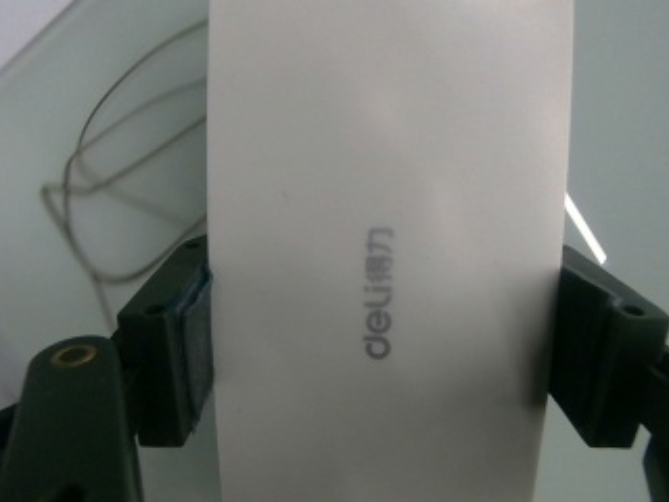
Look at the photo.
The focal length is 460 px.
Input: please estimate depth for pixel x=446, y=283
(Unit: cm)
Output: Around 8.2 cm.
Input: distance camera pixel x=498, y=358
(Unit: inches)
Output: Around 3.3 in.
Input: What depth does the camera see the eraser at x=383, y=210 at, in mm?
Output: Around 81 mm.
